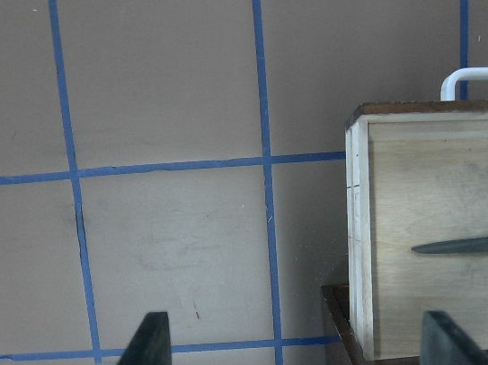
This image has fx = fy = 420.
Along the line the hand is pointing, how far ahead of the fingertips does the blade at pixel 480,244 lie?
Answer: Estimated 242 mm.
Gripper needs to go left or right to reach the blade at pixel 480,244?
Answer: Should be right.
